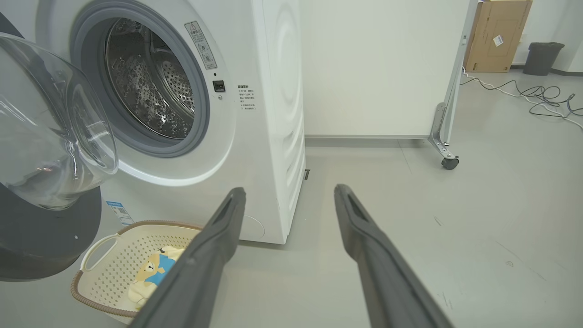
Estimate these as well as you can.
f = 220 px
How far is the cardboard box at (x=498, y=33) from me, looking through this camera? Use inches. Somewhere near 86.3 inches.
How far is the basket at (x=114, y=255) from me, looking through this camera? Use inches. Somewhere near 22.3 inches.
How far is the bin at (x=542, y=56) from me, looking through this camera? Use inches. Somewhere near 84.2 inches.
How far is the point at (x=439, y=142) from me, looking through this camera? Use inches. Somewhere near 40.5 inches.
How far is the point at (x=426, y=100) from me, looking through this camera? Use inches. Somewhere near 38.8 inches.
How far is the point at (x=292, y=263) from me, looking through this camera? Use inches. Somewhere near 24.8 inches.
